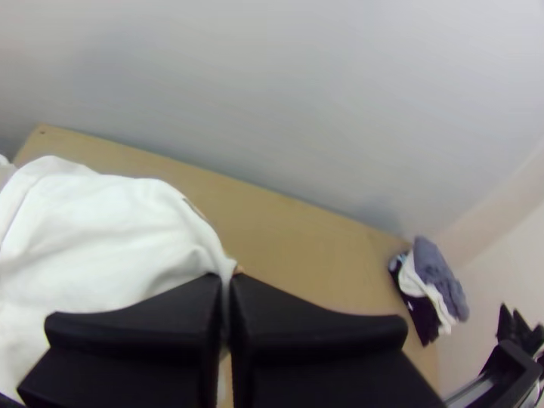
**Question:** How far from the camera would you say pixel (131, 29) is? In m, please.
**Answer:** 0.301

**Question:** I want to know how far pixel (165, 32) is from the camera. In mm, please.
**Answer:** 322

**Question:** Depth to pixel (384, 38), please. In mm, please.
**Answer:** 378

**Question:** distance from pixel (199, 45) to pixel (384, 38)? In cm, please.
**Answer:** 33.3

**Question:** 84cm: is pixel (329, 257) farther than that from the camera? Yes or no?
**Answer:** No.

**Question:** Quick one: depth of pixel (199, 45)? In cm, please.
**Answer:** 35.6

